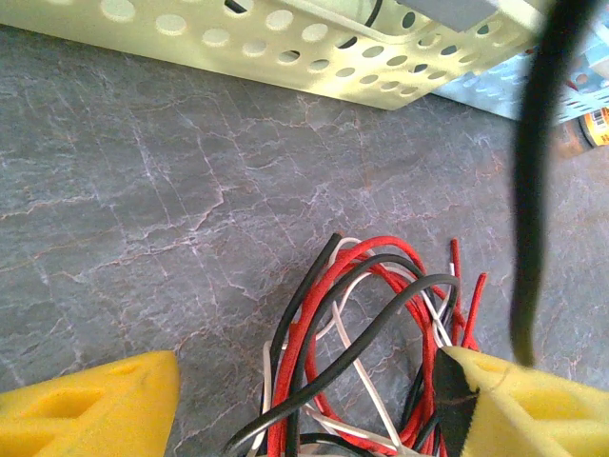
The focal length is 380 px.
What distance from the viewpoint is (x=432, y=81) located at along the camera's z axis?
17.3 centimetres

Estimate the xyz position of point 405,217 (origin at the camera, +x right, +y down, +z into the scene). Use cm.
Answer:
(5.5, -0.6, 19.4)

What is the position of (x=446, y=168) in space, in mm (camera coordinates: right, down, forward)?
(90, -37, 229)

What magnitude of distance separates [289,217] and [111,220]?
2.57 inches

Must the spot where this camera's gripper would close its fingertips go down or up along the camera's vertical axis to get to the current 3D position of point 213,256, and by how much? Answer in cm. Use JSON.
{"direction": "up", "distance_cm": 2.5}

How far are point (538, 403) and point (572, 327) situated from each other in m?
0.267

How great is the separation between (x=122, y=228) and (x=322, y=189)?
0.274ft

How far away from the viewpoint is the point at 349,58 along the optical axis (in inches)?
5.52

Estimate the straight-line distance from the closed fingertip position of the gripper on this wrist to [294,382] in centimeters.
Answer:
2.4

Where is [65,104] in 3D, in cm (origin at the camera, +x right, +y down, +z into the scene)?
(-7.1, -3.8, 11.2)

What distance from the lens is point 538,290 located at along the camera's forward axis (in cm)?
26.1

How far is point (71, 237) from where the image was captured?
4.13 inches

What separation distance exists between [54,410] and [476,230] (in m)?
0.227

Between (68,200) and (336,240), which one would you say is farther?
(336,240)

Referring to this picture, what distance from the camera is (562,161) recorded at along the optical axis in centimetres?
35.3

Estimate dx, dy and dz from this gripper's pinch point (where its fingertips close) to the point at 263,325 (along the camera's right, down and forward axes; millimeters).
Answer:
(-14, -1, 39)

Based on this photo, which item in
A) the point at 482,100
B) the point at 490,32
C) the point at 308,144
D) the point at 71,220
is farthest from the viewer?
the point at 482,100

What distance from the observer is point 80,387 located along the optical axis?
72mm

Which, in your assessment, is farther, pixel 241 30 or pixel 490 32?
pixel 490 32

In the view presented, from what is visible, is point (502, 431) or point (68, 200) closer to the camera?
point (502, 431)

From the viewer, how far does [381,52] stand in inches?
5.50

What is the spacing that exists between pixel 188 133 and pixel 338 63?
2.46 inches

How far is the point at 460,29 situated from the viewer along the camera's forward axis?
0.373 feet

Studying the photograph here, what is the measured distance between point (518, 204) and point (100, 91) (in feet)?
0.903

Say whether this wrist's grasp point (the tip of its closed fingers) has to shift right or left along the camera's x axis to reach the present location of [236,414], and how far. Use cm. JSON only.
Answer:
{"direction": "left", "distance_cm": 2.2}

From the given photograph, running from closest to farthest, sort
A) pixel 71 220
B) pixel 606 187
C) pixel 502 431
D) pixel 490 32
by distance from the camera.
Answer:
1. pixel 502 431
2. pixel 71 220
3. pixel 490 32
4. pixel 606 187

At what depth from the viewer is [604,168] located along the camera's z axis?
16.89 inches
